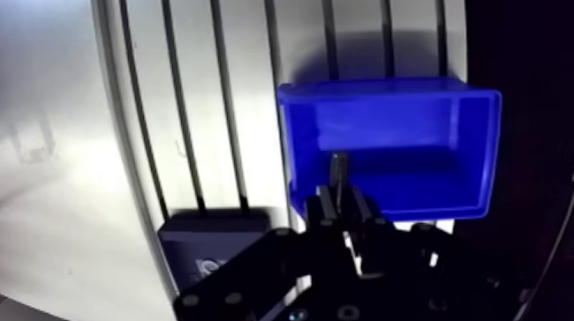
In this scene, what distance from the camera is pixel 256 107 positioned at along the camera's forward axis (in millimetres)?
312

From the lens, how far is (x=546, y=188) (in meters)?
1.220

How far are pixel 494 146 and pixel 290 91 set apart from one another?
160 millimetres

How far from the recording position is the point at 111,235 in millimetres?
393

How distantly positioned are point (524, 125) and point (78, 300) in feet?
5.035

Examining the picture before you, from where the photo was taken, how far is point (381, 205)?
264 millimetres

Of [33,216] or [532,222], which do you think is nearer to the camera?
[33,216]

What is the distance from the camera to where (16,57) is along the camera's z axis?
1.023 feet

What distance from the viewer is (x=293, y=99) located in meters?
0.234

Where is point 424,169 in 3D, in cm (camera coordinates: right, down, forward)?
(13.1, 0.9, 30.5)

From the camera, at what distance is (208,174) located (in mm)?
346

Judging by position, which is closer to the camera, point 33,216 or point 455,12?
point 455,12

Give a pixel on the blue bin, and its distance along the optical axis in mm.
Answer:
(396, 128), 298 mm

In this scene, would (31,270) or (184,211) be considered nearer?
(184,211)

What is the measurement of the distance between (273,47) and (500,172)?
1.312 meters

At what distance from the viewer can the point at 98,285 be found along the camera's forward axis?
0.442m

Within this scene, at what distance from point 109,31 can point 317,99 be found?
239mm

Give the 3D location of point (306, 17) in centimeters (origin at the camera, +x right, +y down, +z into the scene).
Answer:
(1.8, -12.4, 27.5)

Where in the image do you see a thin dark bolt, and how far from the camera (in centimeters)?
(338,169), 17.3 centimeters
